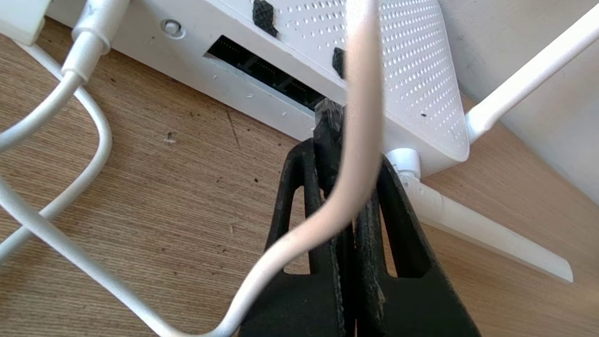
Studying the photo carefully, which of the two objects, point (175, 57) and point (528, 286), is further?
point (528, 286)

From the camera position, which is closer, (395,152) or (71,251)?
(71,251)

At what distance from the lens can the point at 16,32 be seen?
90mm

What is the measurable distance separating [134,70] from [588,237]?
432 mm

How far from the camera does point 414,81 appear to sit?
0.584ft

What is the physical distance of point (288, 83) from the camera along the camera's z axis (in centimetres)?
14.0

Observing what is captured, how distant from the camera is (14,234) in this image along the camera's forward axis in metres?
0.096

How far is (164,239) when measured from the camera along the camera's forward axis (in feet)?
0.396

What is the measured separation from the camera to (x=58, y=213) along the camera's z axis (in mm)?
105

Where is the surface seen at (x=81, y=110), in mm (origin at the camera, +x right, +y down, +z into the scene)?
(-64, -17, 118)

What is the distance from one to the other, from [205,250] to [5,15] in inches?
3.15

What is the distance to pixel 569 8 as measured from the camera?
251 mm

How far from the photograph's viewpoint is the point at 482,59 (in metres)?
0.288

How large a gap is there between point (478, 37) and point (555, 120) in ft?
0.452

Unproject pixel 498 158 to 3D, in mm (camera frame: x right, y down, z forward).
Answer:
(155, -8, 310)

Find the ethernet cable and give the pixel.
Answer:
(364, 109)

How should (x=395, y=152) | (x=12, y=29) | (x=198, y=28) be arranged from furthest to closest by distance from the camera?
(x=395, y=152)
(x=198, y=28)
(x=12, y=29)

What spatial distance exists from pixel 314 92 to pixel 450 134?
7.7 cm
